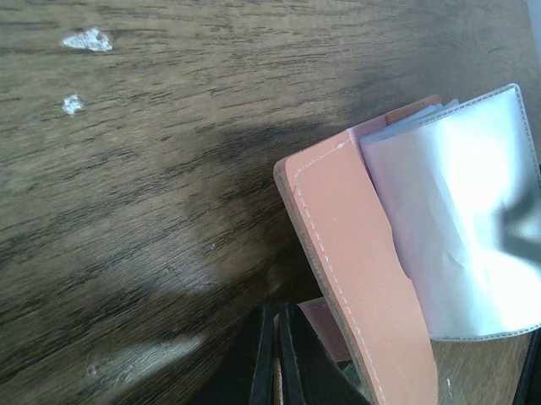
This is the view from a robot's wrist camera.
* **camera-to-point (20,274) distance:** 63 mm
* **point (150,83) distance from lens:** 84 mm
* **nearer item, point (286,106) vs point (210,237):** Point (210,237)
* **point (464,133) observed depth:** 127 mm
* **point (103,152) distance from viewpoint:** 75 mm
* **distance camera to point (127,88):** 80 mm
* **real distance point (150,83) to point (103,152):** 23 mm
